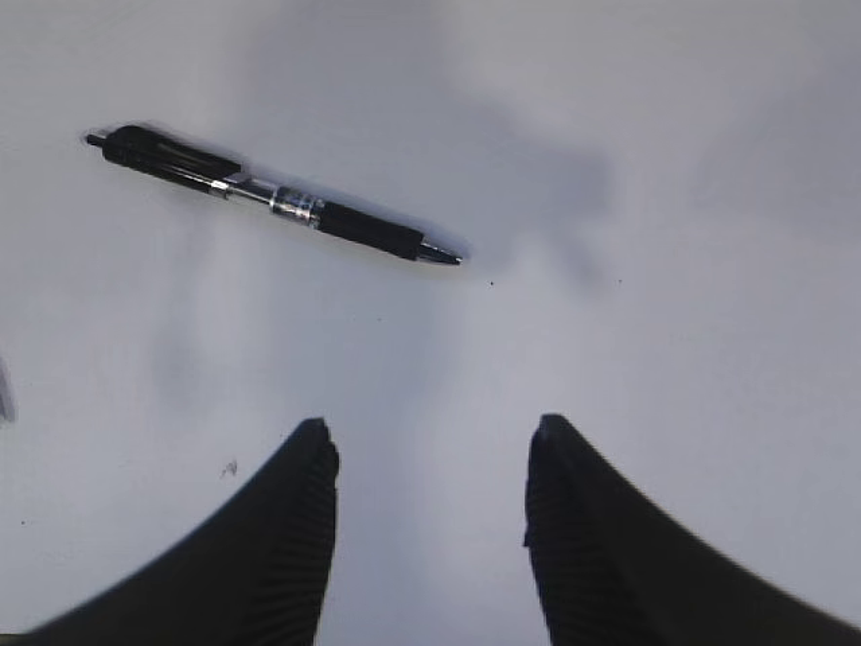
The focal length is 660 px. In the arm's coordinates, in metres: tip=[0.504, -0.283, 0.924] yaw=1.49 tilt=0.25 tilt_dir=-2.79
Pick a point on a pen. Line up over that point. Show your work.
Pen: pixel (141, 148)
Going straight down, the gripper lands at: (457, 294)
Gap right in the picture ≈ -0.118 m
Gap up in the picture ≈ 0.054 m
Picture right, in the arm's axes = (cos(yaw), sin(yaw)) = (cos(1.49), sin(1.49)) = (0.081, 0.997)
Picture up, in the arm's axes = (-sin(yaw), cos(yaw)) = (-0.997, 0.081)
Move = gap right × picture right + gap up × picture up = -0.118 × (0.081, 0.997) + 0.054 × (-0.997, 0.081) = (-0.063, -0.113) m
New position = tip + move = (0.504, -0.283) + (-0.063, -0.113) = (0.441, -0.396) m
Length of the move = √((-0.063)² + (-0.113)²) = 0.129 m
Lined up before moving (within 0.02 m)? 0.129 ≥ 0.02, so no
